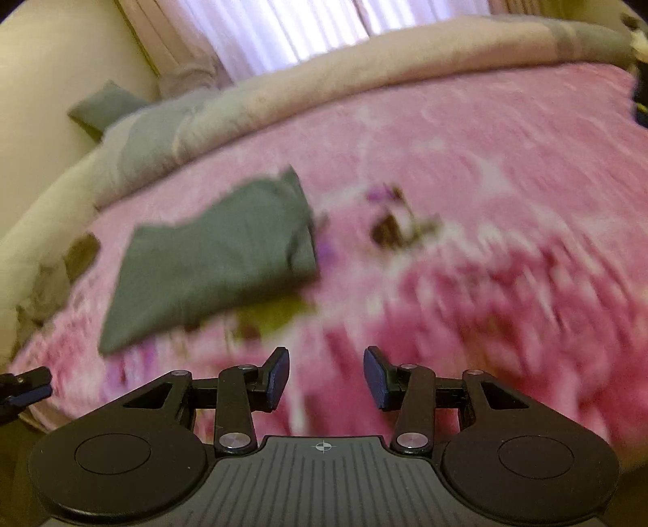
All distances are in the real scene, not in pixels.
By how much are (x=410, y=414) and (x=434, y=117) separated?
1.485ft

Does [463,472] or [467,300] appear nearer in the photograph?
[463,472]

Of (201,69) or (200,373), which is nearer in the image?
(200,373)

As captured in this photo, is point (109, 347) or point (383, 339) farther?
point (109, 347)

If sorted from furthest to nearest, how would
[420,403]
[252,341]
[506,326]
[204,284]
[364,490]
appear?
1. [204,284]
2. [252,341]
3. [506,326]
4. [420,403]
5. [364,490]

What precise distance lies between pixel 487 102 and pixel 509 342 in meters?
0.424

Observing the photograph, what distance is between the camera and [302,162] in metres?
0.433

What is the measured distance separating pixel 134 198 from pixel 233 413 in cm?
96.0

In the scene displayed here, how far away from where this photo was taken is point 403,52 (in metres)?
0.523

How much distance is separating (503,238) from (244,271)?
21.9 cm

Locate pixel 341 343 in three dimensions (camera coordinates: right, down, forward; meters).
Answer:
(0.017, 0.044, 0.195)

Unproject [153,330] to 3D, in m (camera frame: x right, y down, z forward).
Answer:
(-0.168, 0.056, 0.275)

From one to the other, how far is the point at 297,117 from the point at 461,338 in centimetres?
64.1

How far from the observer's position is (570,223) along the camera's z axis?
172 millimetres

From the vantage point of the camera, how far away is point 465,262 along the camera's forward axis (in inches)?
7.78

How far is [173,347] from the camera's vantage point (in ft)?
0.833

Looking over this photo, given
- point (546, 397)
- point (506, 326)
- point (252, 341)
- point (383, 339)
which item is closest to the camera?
point (546, 397)

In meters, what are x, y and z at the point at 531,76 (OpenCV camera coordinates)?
(0.455, -0.421, 0.397)

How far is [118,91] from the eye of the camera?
43.28 inches

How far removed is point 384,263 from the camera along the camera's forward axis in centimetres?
22.9

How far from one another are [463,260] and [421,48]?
60.6 cm

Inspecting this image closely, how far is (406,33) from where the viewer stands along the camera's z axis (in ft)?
1.873

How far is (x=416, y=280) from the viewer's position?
0.676 feet
